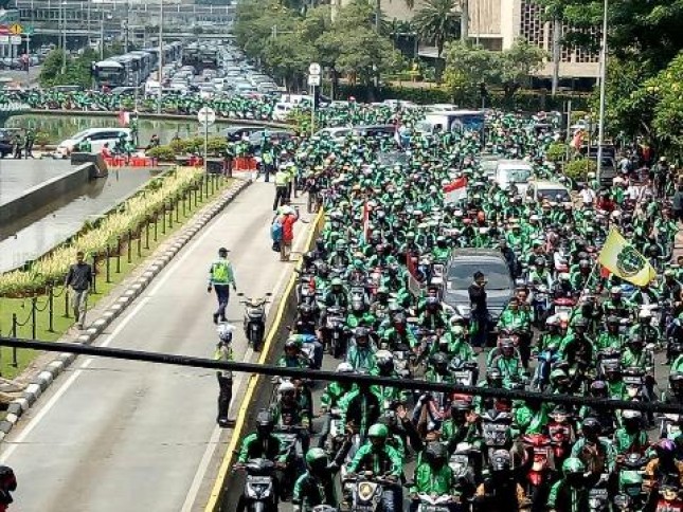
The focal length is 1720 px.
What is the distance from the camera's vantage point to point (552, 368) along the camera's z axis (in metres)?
18.1

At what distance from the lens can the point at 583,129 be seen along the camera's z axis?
49.6 m

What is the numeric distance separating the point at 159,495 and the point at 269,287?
13852mm

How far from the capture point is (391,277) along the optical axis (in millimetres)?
23500

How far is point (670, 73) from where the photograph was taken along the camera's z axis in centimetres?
3453

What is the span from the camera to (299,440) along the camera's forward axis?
14445 mm

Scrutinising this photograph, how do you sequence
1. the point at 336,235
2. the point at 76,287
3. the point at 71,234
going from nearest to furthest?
the point at 76,287 → the point at 336,235 → the point at 71,234

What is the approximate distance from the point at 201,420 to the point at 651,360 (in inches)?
195

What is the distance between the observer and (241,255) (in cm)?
3353

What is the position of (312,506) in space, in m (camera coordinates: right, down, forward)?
(-0.21, 1.83, 12.59)

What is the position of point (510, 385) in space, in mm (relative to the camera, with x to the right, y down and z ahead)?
(1621, 1241, 16469)

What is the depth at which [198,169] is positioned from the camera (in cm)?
4897

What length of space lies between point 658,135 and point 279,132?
28427 millimetres

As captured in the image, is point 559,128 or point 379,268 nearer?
point 379,268

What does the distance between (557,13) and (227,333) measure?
28.2 m

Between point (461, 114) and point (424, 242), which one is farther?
point (461, 114)

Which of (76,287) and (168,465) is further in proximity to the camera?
(76,287)

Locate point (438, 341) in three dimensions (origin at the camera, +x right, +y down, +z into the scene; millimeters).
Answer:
(1021, 893, 18031)

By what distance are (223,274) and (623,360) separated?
771 cm

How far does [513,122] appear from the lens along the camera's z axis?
64125 mm

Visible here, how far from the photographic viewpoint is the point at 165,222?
124 feet

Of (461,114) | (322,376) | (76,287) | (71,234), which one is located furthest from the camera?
(461,114)

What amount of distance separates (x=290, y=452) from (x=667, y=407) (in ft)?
31.1
